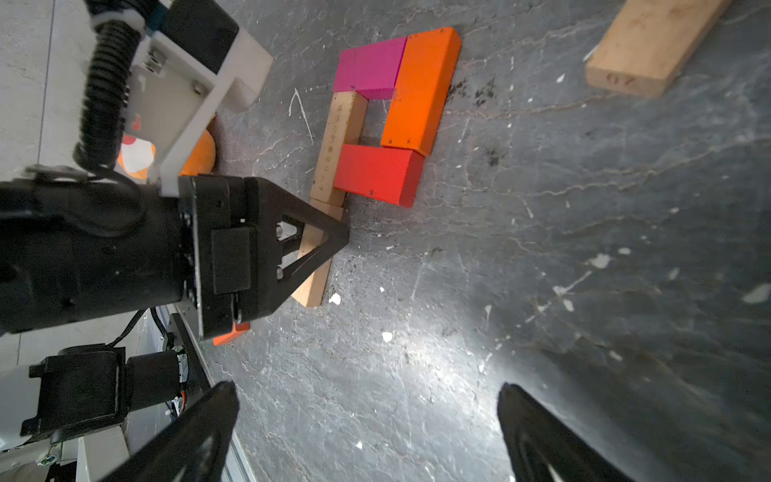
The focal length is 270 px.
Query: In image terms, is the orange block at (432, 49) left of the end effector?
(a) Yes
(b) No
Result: (b)
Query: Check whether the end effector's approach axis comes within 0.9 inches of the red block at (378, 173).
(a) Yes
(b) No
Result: (b)
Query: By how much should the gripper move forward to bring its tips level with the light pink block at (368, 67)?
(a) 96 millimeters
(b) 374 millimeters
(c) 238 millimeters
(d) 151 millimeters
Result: (d)
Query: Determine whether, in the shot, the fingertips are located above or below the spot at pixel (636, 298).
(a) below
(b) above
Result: (a)
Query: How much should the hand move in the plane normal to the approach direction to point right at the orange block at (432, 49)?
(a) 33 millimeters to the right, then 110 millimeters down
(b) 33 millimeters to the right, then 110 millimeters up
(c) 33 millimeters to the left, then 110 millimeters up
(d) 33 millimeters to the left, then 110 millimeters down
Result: (b)
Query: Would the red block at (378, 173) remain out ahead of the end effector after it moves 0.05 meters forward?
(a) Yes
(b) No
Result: (a)
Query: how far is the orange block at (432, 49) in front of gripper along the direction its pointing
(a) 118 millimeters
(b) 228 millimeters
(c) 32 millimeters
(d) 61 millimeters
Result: (a)
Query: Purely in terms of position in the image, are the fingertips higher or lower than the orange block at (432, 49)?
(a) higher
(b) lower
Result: (b)
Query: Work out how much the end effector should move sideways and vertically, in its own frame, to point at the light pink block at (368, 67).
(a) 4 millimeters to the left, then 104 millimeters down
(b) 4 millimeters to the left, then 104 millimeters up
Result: (b)
